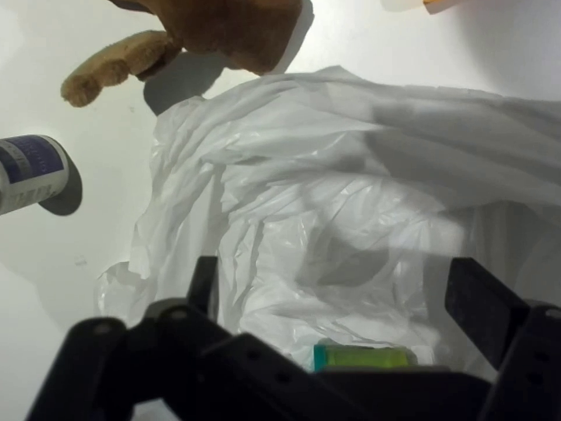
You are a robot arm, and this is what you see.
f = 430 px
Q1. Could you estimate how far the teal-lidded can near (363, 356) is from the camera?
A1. 26.9 cm.

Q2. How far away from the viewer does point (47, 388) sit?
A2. 8.5 cm.

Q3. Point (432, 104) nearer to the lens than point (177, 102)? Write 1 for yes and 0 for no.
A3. 1

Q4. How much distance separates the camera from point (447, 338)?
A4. 26.9 cm.

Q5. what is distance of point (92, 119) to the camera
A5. 28.5 cm.

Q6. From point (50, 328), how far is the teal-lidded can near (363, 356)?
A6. 25.6 cm.

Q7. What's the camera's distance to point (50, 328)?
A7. 34.7 cm.

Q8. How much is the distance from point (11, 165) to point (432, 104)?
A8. 24.4 cm.

